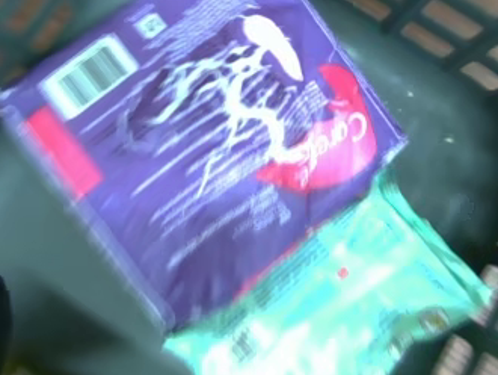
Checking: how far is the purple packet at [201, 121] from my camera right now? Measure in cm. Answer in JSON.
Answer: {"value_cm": 19}
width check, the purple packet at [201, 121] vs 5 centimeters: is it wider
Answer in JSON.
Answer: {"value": true}
